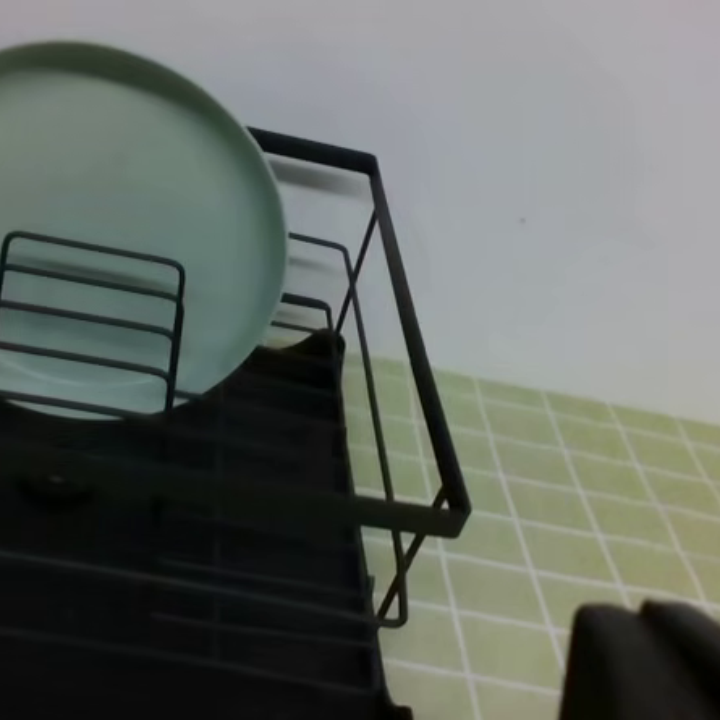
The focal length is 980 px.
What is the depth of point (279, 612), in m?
0.469
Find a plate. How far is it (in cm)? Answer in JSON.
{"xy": [86, 144], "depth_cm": 50.8}
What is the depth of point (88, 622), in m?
0.437
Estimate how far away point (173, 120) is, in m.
0.501
